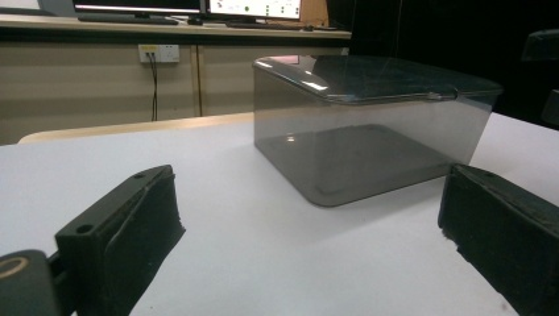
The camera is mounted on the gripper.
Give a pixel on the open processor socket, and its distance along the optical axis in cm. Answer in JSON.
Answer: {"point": null, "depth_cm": null}
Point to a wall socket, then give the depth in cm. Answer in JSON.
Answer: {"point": [158, 53], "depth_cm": 127.8}
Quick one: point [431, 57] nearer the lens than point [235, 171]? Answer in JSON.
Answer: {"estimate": false}
